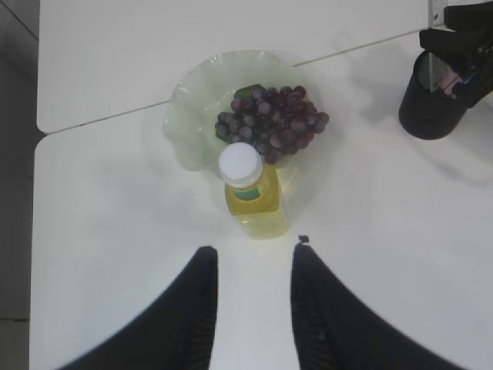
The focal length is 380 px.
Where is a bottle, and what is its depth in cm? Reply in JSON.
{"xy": [252, 188], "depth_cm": 37.2}
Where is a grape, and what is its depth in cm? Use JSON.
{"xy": [264, 108], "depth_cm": 51.4}
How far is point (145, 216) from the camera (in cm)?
57.5
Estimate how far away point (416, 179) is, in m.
0.519
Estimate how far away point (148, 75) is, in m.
0.684
